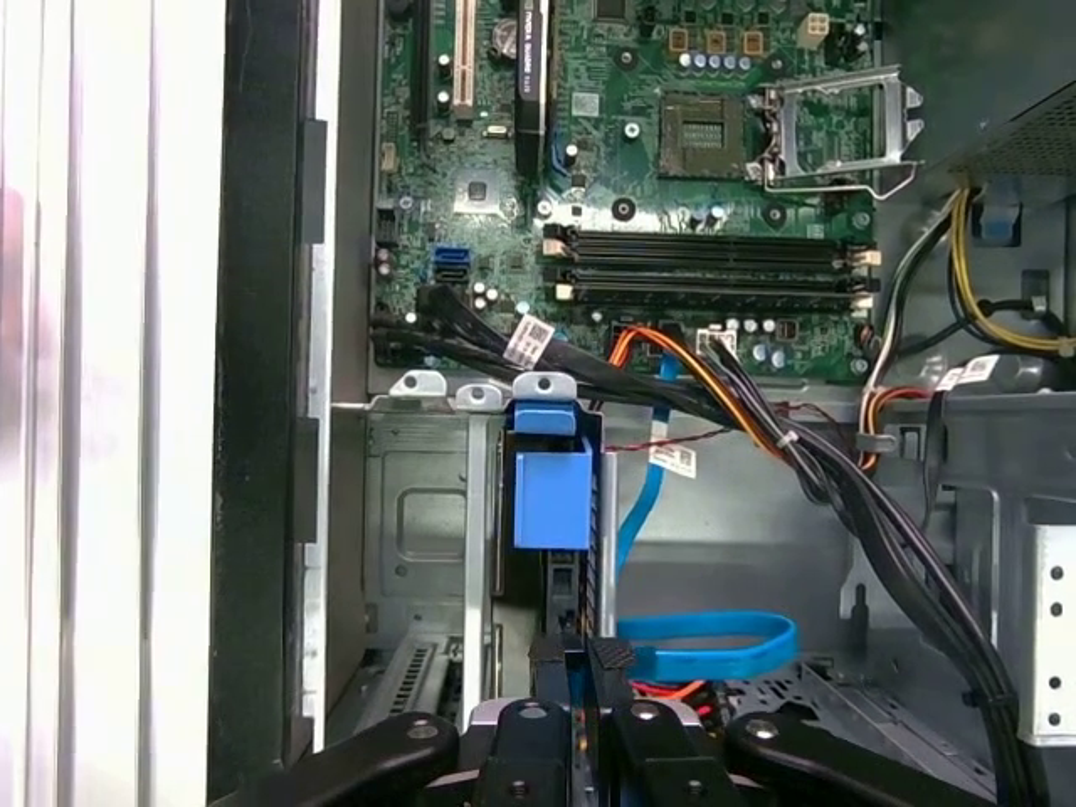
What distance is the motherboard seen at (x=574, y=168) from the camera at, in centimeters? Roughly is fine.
Maybe 33 centimeters.
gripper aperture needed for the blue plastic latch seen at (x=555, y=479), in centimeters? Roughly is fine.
2 centimeters wide.
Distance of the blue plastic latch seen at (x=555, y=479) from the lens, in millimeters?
Maybe 183 millimeters.
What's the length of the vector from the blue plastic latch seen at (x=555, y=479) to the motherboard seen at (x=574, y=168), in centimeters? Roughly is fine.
Somewhere around 20 centimeters.
